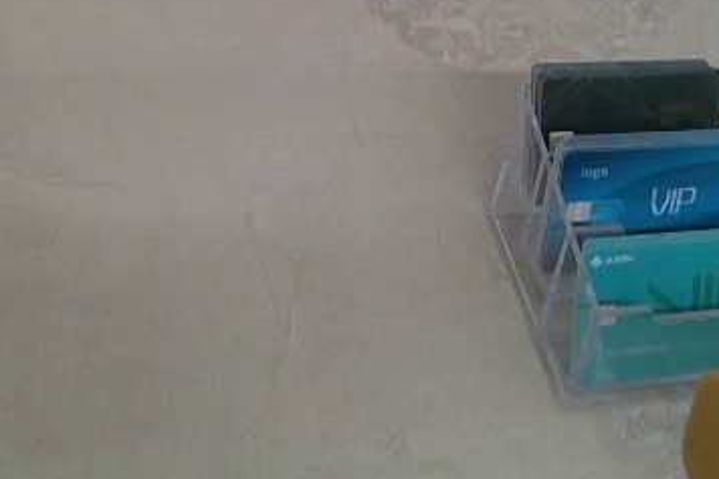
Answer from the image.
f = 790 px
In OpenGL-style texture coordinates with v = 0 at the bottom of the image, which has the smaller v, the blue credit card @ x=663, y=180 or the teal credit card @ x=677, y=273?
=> the teal credit card
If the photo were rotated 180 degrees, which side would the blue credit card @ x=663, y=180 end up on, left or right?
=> left
